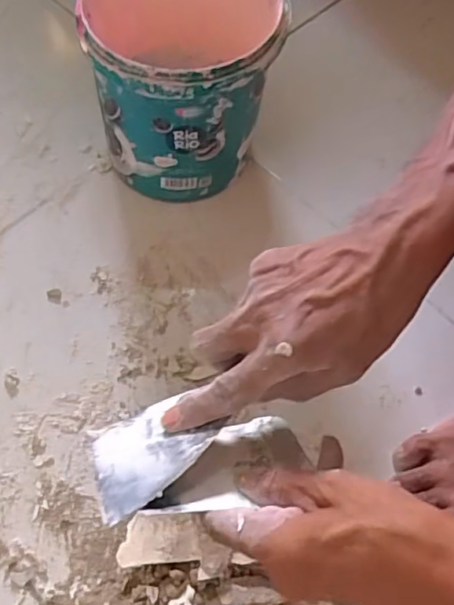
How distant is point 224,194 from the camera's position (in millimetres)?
580

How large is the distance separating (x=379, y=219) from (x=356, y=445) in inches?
9.05

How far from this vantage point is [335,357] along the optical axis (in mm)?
308

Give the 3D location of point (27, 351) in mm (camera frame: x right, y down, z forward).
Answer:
(-176, 43, 491)

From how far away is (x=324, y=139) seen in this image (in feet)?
2.079

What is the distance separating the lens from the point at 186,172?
52.9cm

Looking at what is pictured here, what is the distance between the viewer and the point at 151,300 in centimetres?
52.0

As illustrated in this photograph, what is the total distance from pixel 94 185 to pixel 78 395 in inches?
8.57

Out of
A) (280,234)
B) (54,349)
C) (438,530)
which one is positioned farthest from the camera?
(280,234)

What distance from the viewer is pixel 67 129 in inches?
23.81

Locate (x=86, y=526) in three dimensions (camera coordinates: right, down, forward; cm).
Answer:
(-10.9, 17.0, 43.1)

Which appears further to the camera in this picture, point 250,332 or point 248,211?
point 248,211

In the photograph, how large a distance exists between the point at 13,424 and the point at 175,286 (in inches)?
7.27

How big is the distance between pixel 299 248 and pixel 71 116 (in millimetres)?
392

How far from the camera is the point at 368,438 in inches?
19.17

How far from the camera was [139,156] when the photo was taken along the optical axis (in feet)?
1.705

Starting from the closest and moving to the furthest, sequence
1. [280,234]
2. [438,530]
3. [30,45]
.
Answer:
[438,530], [280,234], [30,45]

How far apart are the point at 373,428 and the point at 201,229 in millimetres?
234

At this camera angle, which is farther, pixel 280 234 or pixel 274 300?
pixel 280 234

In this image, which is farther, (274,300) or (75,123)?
(75,123)

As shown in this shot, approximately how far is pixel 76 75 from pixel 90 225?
0.212m

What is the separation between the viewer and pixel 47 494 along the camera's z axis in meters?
0.439

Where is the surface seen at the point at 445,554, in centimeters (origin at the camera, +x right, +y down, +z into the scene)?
(9.2, 10.8, 26.1)
